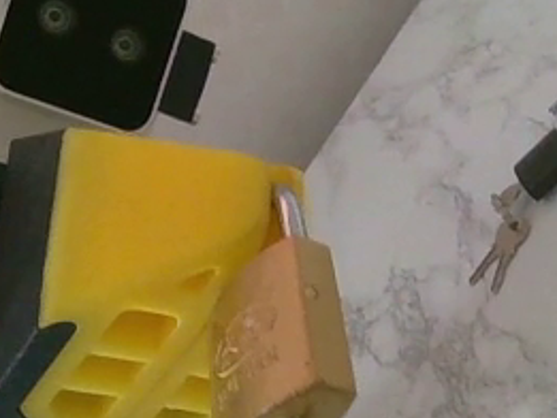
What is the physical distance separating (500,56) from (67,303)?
0.430 m

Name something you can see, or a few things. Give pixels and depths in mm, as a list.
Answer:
- small black padlock (549,158): 389 mm
- brass padlock (284,342): 106 mm

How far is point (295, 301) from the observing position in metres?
0.108

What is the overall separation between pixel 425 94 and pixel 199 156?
1.482ft

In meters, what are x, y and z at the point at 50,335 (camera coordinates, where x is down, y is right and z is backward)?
(0.019, -0.035, -0.129)

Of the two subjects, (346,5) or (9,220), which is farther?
(346,5)

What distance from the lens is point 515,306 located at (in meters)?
0.372

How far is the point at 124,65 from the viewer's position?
0.678 ft

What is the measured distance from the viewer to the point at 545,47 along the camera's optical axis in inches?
18.53

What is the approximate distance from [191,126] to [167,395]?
57.2cm

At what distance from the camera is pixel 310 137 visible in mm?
738

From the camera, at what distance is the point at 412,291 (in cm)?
44.8

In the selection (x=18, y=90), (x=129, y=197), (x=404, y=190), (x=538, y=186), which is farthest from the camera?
(x=404, y=190)

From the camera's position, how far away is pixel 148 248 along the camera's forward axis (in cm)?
12.7

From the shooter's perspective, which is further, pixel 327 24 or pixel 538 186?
pixel 327 24

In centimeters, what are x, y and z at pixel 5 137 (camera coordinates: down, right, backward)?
(-1.7, -6.3, -19.8)

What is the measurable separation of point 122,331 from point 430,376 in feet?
0.936

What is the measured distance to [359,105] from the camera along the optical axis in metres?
0.650
